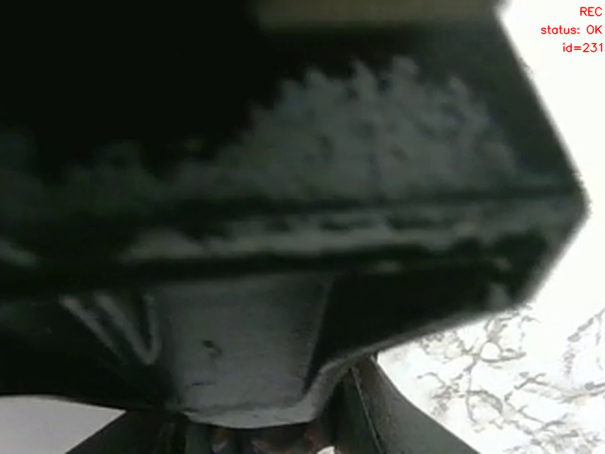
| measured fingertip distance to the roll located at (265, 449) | 2.3 cm |
